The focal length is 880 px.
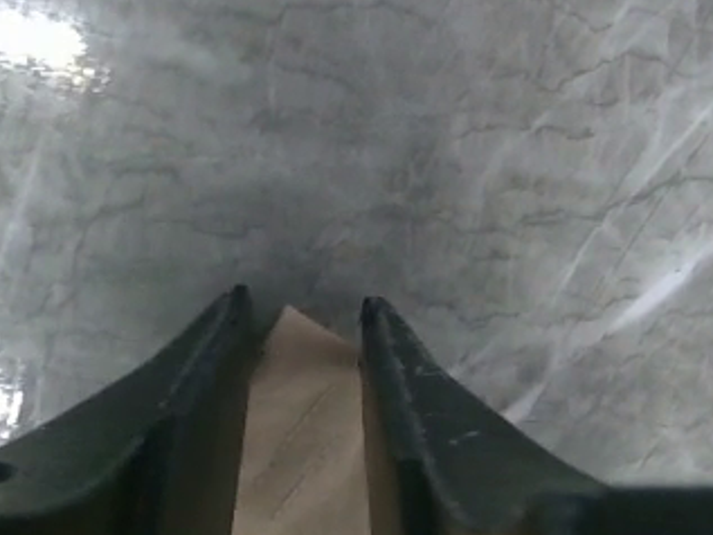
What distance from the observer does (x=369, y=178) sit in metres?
0.153

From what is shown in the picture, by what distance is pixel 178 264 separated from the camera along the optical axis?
150mm

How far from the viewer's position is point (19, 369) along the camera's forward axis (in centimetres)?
14.9

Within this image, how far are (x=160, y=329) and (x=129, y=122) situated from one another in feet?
0.117

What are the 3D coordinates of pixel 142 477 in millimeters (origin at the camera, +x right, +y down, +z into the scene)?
(-19, 19, 79)

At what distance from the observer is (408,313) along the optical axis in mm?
160

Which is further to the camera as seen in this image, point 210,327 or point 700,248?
point 700,248

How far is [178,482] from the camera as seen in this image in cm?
9.1

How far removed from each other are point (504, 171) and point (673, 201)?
34 mm

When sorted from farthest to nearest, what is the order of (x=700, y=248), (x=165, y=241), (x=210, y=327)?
1. (x=700, y=248)
2. (x=165, y=241)
3. (x=210, y=327)

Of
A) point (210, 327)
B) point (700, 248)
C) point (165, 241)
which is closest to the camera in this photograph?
point (210, 327)

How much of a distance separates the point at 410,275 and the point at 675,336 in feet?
0.182

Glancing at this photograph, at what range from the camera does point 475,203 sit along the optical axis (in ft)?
0.518

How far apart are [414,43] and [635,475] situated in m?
0.096

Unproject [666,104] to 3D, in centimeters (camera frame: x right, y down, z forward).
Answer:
(5.7, -3.0, 16.1)

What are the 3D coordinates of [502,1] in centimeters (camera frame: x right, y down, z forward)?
(2.5, -4.6, 15.0)

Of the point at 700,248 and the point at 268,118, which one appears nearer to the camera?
the point at 268,118

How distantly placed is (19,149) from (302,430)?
0.069 m

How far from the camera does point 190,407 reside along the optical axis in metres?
0.098

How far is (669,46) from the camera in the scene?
0.158 metres

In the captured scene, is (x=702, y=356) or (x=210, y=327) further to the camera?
(x=702, y=356)

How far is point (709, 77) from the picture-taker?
0.528ft

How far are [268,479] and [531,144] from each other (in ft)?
0.253
